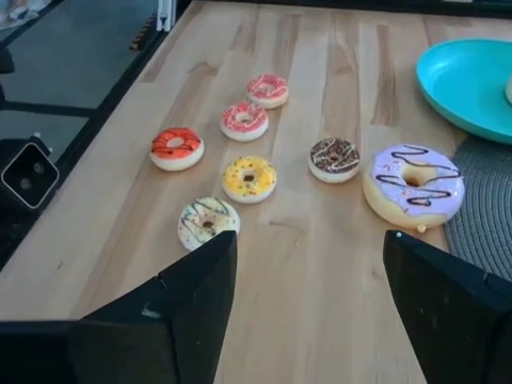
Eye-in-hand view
### If the small brown donut at (335, 159) should be pushed away from the lilac donut at (415, 186), do the fingers go on its left or right side in the camera image?
(A) right
(B) left
A

### If someone meant to list the lilac donut at (415, 186) and the small brown donut at (335, 159) from left to right but mistakenly went right to left, which would they name first, the lilac donut at (415, 186) or the small brown donut at (335, 159)?
(A) the lilac donut
(B) the small brown donut
A

### For someone facing the lens head-on, which arm, left or right, would have to reach across their body to touch the teal plate at (468, 97)?
(A) right
(B) left
A

